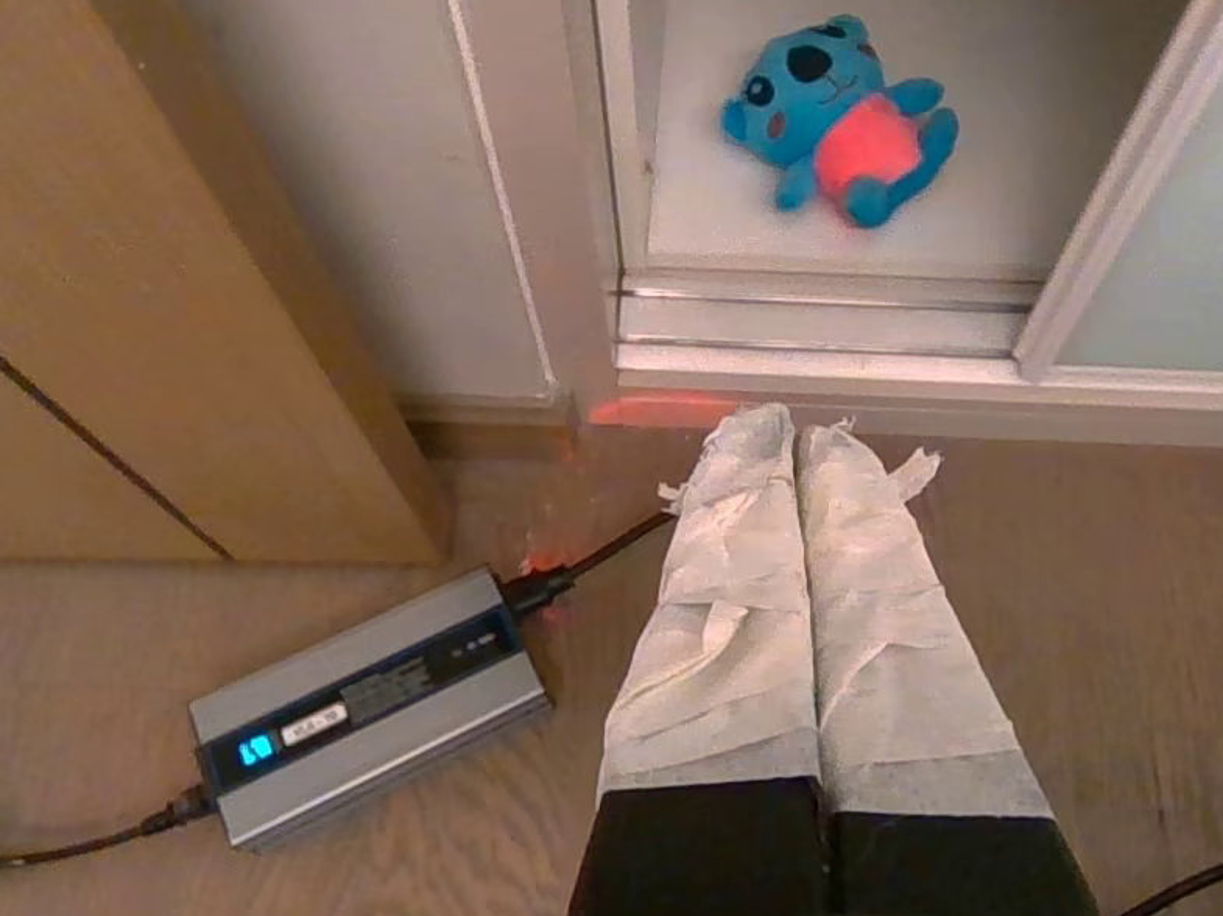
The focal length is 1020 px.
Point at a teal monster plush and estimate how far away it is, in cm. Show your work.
Location: (854, 136)
Edges: (756, 63), (917, 193)
Apparent size = √((917 - 756)² + (193 - 63)²) = 207 px
Real size ≈ 16.3 cm
Distance = focal length · real size / apparent size = 1020 · 16.3 / 207 = 80.3 cm
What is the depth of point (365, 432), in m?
0.572
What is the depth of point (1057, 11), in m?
0.902
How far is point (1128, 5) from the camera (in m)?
0.905
